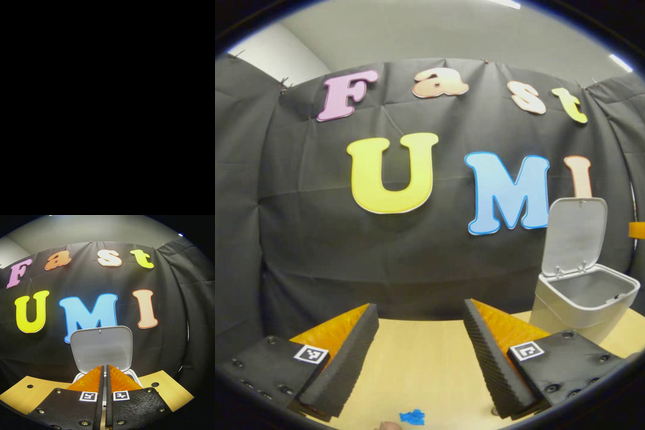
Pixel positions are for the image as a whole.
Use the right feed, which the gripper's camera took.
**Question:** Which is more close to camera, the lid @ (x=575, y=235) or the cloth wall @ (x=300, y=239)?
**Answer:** The lid.

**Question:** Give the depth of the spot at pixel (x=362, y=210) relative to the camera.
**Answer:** 67.2 cm.

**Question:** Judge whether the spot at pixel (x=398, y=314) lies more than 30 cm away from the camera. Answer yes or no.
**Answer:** Yes.

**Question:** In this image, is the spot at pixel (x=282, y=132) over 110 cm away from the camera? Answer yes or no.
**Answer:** No.

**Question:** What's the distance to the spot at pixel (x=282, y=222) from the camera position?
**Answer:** 65.1 cm.

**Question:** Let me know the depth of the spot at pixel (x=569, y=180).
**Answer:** 72.0 cm.

